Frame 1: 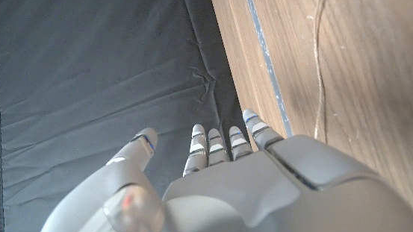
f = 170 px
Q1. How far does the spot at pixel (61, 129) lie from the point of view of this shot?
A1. 0.52 m

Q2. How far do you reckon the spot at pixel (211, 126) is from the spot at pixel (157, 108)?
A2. 0.18 m

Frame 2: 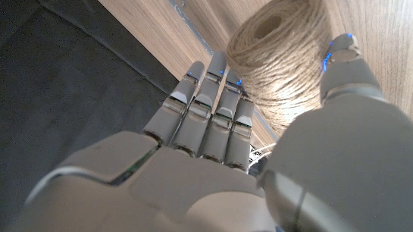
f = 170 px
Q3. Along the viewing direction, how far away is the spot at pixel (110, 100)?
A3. 0.54 m

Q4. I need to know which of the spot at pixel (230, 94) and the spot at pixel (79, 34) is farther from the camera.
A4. the spot at pixel (79, 34)

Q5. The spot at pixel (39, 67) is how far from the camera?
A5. 0.45 m

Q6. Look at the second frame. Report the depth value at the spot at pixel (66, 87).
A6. 0.48 m

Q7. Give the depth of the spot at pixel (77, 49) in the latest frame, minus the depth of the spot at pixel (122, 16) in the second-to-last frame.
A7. -0.08 m

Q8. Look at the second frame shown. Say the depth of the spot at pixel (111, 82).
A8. 0.54 m

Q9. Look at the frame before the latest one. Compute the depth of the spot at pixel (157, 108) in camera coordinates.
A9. 0.51 m

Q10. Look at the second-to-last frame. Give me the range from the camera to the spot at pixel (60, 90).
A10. 0.54 m

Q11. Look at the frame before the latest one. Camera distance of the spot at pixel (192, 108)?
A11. 0.50 m

